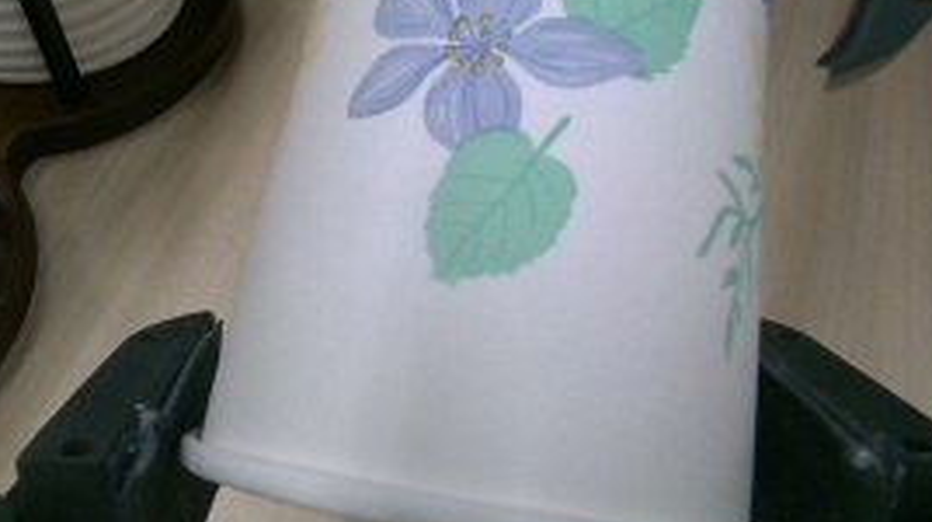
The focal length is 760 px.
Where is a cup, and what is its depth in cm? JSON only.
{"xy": [519, 297], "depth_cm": 6.1}
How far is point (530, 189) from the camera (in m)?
0.063
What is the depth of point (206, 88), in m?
0.208
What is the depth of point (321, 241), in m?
0.068
